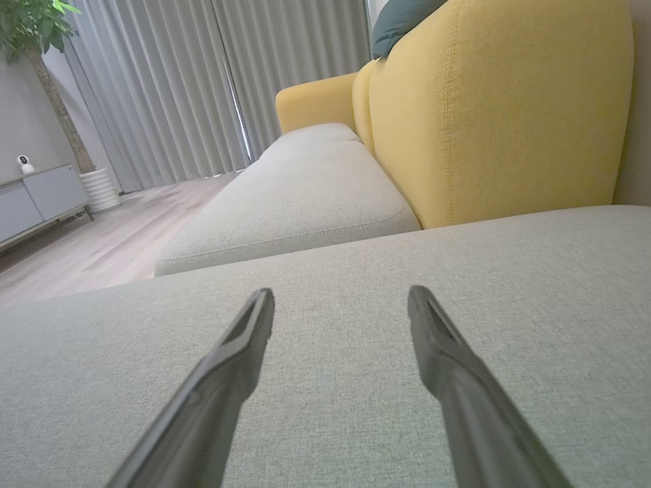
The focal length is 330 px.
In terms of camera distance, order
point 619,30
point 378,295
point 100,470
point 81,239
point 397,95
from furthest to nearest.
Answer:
1. point 81,239
2. point 397,95
3. point 619,30
4. point 378,295
5. point 100,470

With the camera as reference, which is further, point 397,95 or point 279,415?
point 397,95

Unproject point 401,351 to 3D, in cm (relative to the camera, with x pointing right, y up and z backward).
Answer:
(5.5, -7.9, -23.7)

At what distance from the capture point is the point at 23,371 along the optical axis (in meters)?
0.32

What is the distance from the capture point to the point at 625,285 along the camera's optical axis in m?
0.26

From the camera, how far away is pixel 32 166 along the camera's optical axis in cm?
276.3

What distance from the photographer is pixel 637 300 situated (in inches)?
9.41

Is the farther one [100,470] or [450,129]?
[450,129]

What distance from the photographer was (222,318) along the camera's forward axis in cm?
32.3

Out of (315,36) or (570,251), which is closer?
(570,251)

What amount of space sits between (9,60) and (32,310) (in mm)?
3406

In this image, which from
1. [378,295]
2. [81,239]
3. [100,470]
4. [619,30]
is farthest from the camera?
[81,239]

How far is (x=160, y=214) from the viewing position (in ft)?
8.61

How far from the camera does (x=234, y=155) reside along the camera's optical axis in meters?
3.78

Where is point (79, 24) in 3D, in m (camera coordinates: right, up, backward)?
(-2.355, 2.104, -3.314)

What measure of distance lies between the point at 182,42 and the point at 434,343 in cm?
407.9

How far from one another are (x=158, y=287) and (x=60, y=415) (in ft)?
0.69

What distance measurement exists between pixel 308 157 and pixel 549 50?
0.87 metres

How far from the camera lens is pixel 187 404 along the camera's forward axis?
0.217 ft

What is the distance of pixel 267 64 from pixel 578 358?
379.1 centimetres

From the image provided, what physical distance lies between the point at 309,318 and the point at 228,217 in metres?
0.51

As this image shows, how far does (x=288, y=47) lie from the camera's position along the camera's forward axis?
3.38 meters

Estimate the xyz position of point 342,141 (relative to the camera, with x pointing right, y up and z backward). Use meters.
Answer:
(0.080, 0.468, -1.573)
